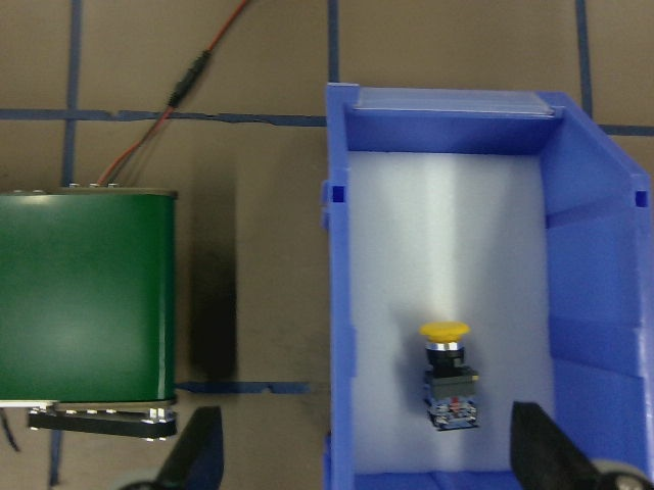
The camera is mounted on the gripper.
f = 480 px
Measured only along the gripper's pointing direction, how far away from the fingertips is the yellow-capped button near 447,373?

~20.1 cm

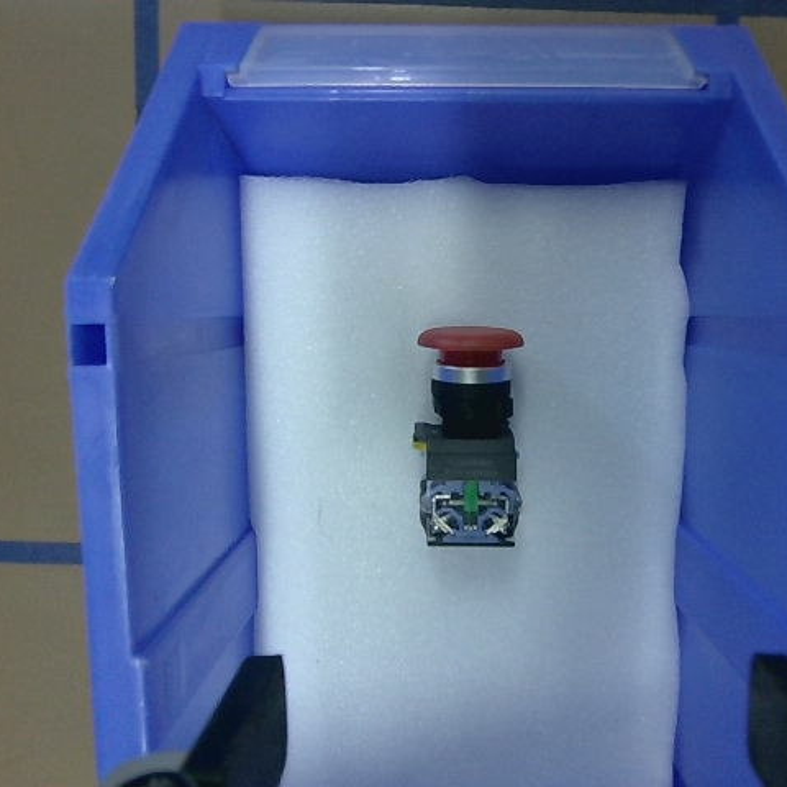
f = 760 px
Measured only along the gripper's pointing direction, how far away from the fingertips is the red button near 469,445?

~11.3 cm

